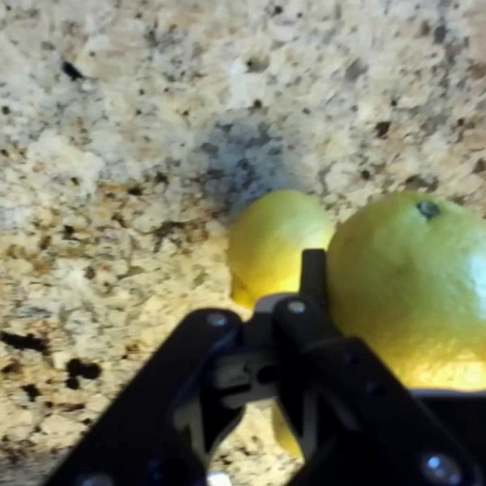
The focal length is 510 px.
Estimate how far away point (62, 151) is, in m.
0.278
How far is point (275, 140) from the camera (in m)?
0.288
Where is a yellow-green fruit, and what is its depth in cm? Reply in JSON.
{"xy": [282, 225], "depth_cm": 25.9}
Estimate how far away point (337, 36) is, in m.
0.267
